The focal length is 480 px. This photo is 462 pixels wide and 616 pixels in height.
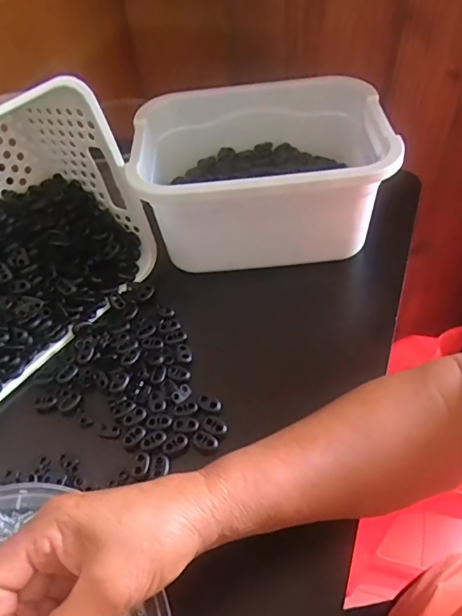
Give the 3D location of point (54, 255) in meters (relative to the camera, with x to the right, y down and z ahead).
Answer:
(-0.177, -0.053, 0.482)

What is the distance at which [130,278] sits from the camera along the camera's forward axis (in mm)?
512

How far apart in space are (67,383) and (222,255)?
0.20m

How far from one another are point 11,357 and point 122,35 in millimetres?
756

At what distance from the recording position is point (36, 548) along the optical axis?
244 mm

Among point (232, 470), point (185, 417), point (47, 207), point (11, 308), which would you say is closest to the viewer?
point (232, 470)

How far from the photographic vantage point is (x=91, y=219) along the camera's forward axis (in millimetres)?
519

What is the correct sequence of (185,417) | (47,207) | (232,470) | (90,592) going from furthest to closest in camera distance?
(47,207)
(185,417)
(232,470)
(90,592)

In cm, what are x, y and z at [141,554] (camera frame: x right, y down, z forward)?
(-4.5, 12.5, 24.1)

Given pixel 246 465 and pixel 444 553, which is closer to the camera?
pixel 246 465

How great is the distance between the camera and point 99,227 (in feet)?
1.71

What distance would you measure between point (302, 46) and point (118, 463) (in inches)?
22.66

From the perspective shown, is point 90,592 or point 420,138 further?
point 420,138

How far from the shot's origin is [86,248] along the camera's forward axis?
1.621ft

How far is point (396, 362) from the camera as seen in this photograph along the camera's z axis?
756 millimetres

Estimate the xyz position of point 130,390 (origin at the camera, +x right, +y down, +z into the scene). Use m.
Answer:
(-0.089, 0.073, 0.422)

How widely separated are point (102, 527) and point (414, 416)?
20.0 cm

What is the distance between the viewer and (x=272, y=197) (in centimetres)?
42.8

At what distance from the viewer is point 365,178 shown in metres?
0.40

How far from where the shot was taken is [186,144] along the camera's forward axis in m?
0.56

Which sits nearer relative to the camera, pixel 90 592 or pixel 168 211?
pixel 90 592

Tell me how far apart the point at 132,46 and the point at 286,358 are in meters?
0.77

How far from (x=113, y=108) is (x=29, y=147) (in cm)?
14.0
